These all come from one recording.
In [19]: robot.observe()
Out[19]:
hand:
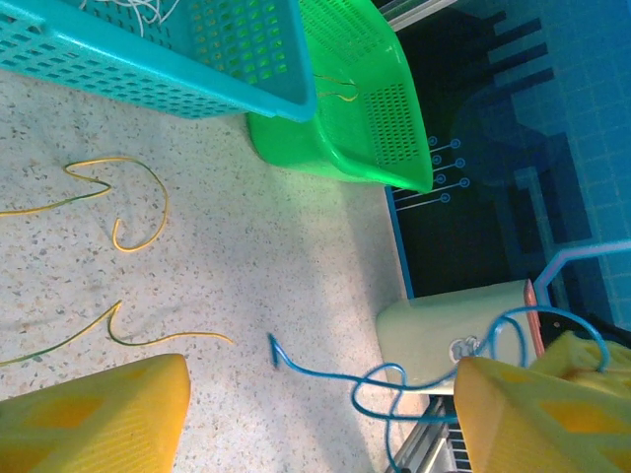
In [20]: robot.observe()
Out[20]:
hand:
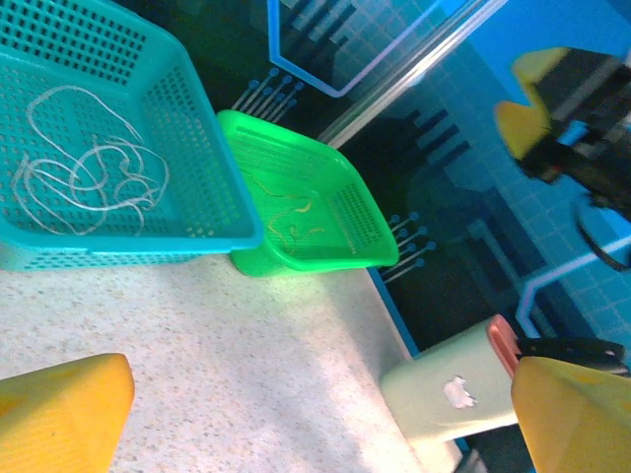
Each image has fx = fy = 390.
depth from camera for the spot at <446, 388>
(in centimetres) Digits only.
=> 55.8
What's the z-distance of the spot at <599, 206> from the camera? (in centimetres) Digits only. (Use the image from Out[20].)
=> 34.0
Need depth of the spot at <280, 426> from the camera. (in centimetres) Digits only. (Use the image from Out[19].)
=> 34.6
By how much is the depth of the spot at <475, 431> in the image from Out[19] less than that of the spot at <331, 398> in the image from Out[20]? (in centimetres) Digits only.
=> 44.7
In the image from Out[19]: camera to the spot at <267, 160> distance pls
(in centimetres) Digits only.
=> 40.4
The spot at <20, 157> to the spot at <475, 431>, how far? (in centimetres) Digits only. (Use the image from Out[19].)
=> 25.8
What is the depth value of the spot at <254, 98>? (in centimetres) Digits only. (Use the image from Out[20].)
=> 72.9
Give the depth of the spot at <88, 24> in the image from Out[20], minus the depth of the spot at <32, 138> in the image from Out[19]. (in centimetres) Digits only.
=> 24.5
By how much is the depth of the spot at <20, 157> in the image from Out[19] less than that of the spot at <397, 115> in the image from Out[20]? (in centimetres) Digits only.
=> 63.8
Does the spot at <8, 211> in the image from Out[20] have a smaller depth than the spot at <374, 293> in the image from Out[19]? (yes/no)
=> yes
